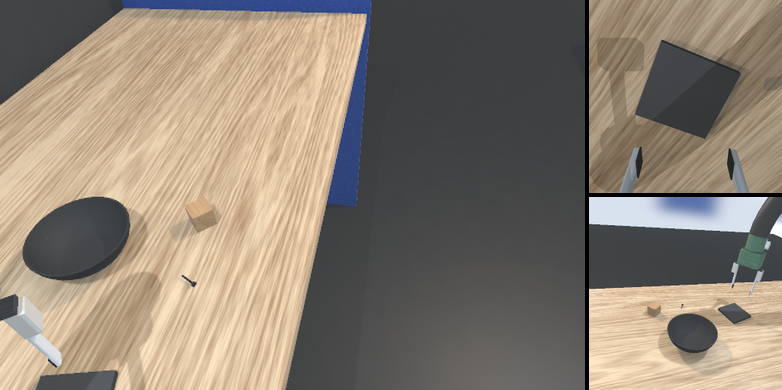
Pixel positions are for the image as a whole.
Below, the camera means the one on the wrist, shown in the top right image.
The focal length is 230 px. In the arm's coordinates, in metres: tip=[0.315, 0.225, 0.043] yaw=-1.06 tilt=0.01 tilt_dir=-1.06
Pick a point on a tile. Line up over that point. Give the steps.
Tile: pixel (686, 90)
Spot straight below the gripper: (684, 100)
Offset right in the picture ~ 0.002 m
Offset up in the picture ~ 0.012 m
Picture right, in the arm's axes = (cos(yaw), sin(yaw)) = (cos(-1.06), sin(-1.06)) = (0.489, -0.872)
Picture up, in the arm's axes = (-sin(yaw), cos(yaw)) = (0.872, 0.489)
Move = offset right * picture right + offset up * picture up = 0.002 * (0.489, -0.872) + 0.012 * (0.872, 0.489) = (0.011, 0.004) m
Goal = tip + move = (0.315, 0.225) + (0.011, 0.004) = (0.326, 0.229) m
Length of the move = sqrt(0.011**2 + 0.004**2) = 0.012 m
Lined up before moving (within 0.02 m)? 0.012 < 0.02, so yes
